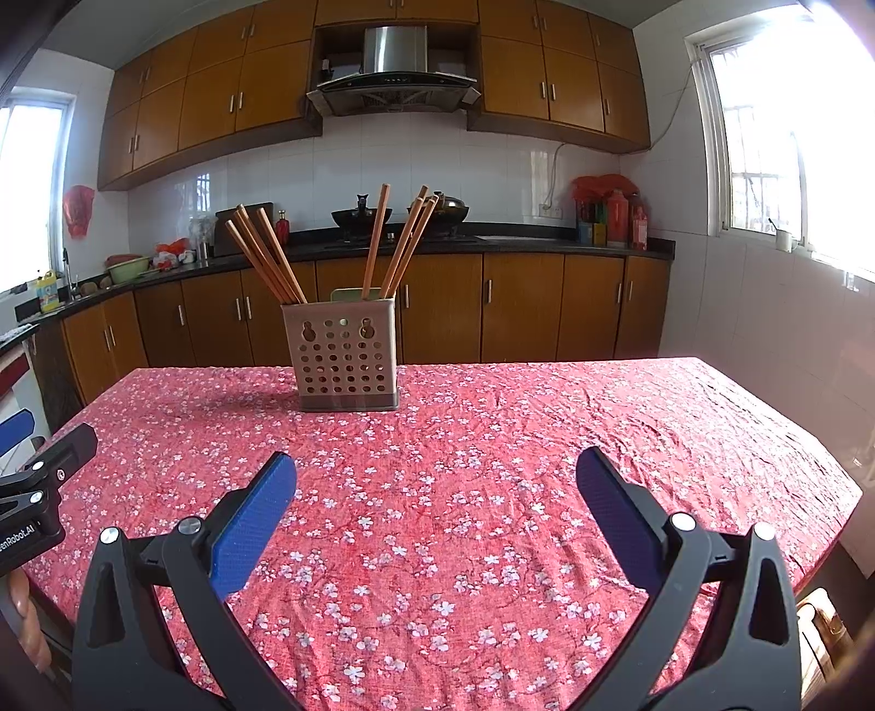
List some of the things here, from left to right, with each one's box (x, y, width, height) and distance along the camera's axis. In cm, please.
1. brown wooden cabinet: [134, 282, 62, 86]; 137.9 cm
2. brown wooden cabinet: [182, 271, 71, 96]; 140.9 cm
3. brown wooden cabinet: [241, 262, 76, 104]; 151.4 cm
4. range hood: [307, 26, 174, 90]; 122.1 cm
5. brown wooden cabinet: [399, 254, 84, 110]; 155.0 cm
6. brown wooden cabinet: [481, 254, 82, 109]; 158.5 cm
7. brown wooden cabinet: [544, 48, 60, 83]; 138.5 cm
8. brown wooden cabinet: [556, 255, 68, 106]; 160.2 cm
9. brown wooden cabinet: [615, 256, 55, 103]; 164.6 cm

